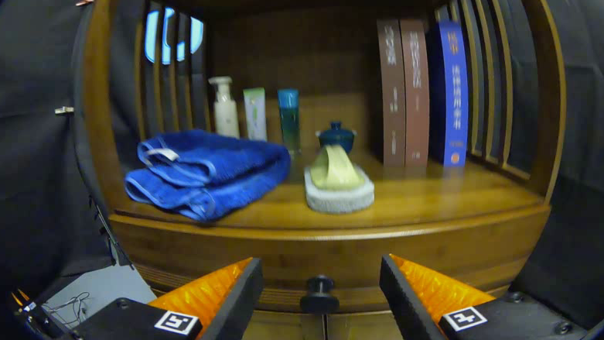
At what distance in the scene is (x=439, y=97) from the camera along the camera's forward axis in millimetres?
340

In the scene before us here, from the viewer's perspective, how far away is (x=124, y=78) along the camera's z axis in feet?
2.68

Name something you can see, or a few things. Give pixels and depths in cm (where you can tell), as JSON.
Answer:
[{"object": "scrub brush", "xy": [338, 180], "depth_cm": 25.2}, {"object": "wooden cabinet", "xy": [550, 102]}, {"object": "folded blue towel", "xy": [206, 172], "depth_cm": 26.5}, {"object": "small dark blue lidded pot", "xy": [336, 137], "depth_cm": 42.1}, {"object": "countertop", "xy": [438, 195], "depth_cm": 25.8}, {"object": "white pump bottle", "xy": [223, 107], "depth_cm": 45.7}]

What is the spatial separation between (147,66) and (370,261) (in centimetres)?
43.8

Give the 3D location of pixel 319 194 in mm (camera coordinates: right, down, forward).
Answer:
(17, 28, 253)

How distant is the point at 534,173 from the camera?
0.687ft

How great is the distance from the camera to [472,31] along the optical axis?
30.4 centimetres

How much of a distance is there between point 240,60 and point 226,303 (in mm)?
560

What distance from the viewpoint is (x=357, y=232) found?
0.22 metres

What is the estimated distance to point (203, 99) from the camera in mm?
499

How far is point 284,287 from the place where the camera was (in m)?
0.24

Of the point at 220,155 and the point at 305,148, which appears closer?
the point at 220,155

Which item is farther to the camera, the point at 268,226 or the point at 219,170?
the point at 219,170

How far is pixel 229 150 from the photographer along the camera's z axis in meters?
0.30

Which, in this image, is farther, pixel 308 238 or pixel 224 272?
pixel 308 238

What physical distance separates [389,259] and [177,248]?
0.730 feet

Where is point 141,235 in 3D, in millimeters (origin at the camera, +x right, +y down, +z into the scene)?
(-190, 89, 246)

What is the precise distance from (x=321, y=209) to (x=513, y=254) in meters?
0.24
